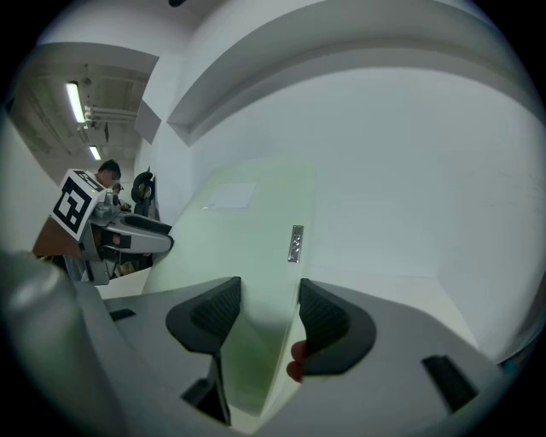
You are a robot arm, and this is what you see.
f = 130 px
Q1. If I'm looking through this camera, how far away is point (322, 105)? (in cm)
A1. Relative to the camera, point (322, 105) sits at a depth of 27.5 centimeters.

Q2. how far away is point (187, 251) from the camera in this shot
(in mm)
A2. Point (187, 251) appears at a camera distance of 148 millimeters.

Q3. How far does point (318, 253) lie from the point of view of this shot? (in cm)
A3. Seen from the camera, point (318, 253) lies at a depth of 33.7 centimeters.

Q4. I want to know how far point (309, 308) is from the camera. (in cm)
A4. The camera sees point (309, 308) at a depth of 8.6 centimeters.

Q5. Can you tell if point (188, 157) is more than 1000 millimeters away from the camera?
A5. no

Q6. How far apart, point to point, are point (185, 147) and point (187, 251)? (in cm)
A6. The direct distance between point (185, 147) and point (187, 251) works out to 81.8 centimeters.

